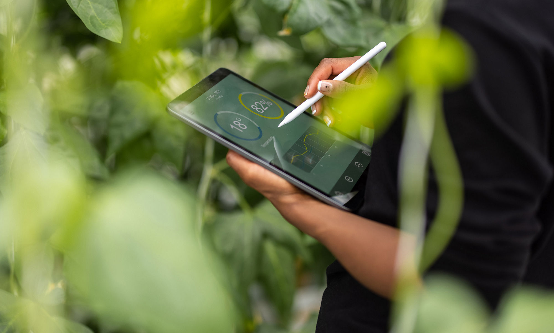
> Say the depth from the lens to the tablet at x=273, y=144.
The camera is 50.3 cm from the tablet at x=273, y=144.
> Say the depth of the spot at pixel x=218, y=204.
The camera is 68.6 cm from the spot at pixel x=218, y=204.
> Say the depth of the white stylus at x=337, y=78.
The camera is 45.5 cm from the white stylus at x=337, y=78.
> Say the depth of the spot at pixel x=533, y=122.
The camera is 31.5 cm from the spot at pixel x=533, y=122.
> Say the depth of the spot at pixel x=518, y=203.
The camera is 32.1 cm from the spot at pixel x=518, y=203.
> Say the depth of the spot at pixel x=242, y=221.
The camera is 58.1 cm from the spot at pixel x=242, y=221.
